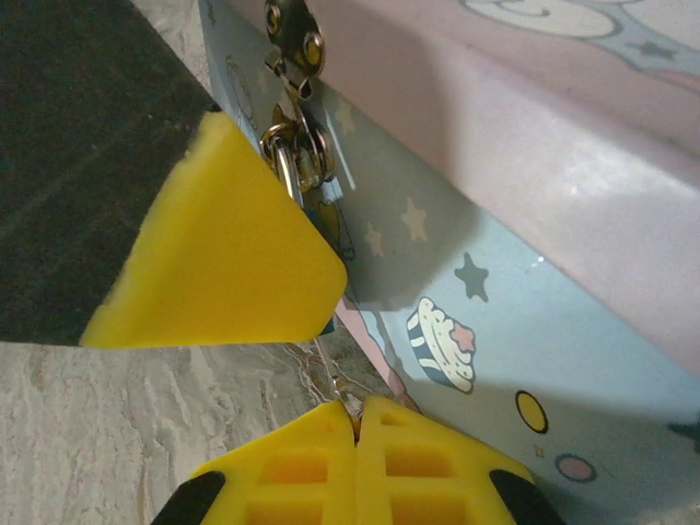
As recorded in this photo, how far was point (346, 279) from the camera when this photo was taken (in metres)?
0.08

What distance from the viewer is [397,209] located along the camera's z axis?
0.07 meters

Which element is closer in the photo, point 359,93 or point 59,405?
point 359,93

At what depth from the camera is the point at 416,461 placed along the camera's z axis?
73 millimetres

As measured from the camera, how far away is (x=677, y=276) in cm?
3.7

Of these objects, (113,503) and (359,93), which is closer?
(359,93)

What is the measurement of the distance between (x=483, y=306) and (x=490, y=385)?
14 millimetres

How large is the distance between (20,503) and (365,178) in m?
0.20

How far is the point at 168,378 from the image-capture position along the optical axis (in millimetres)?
180

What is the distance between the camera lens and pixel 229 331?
0.07m

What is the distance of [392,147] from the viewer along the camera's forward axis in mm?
65

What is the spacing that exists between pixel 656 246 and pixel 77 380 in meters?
0.23

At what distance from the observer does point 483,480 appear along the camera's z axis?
0.06 m

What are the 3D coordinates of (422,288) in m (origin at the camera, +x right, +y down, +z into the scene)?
(0.012, 0.004, 0.072)

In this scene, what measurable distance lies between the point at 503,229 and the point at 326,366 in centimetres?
11.8

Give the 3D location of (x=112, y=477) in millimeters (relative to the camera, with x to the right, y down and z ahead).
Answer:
(-93, 83, 164)

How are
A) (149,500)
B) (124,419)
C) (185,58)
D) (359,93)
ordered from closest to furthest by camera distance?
(359,93) < (149,500) < (124,419) < (185,58)

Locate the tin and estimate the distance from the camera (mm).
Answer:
[525, 284], 53 mm

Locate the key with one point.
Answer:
(341, 396)
